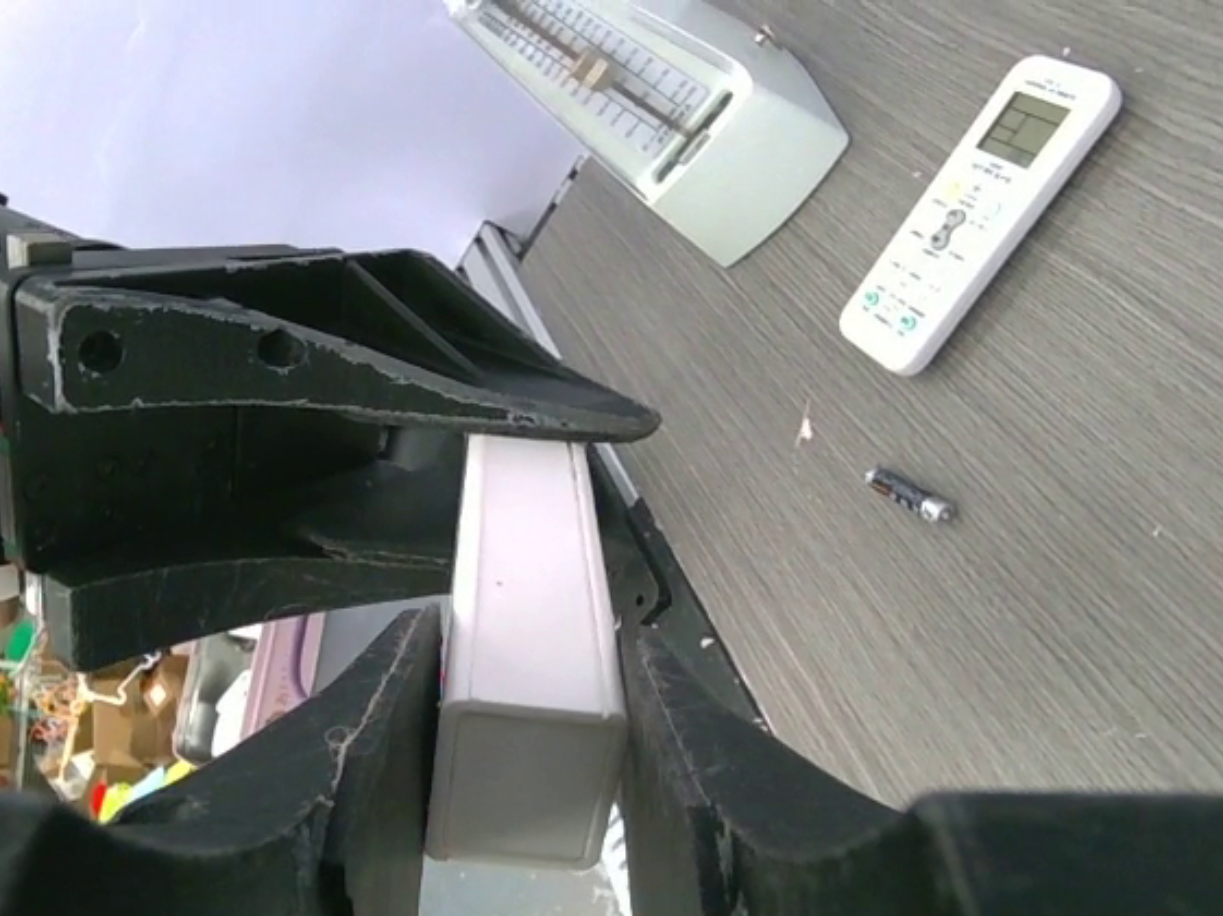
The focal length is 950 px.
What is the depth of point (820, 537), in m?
0.435
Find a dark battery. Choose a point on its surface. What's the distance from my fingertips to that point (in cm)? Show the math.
Where the fingertips would meet: pixel (528, 633), depth: about 14.9 cm
Dark battery: pixel (931, 507), depth: about 38.2 cm
Forward = object depth - fingertip depth = 38.2 - 14.9 = 23.3 cm
Right of the fingertips: about 15.9 cm
Down from the fingertips: about -2.5 cm
Distance = sqrt(forward^2 + right^2 + down^2) = sqrt(23.3^2 + 15.9^2 + (-2.5)^2) = 28.3 cm
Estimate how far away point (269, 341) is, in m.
0.181
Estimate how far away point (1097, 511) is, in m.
0.338
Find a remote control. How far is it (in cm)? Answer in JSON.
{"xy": [1040, 125], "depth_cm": 36.5}
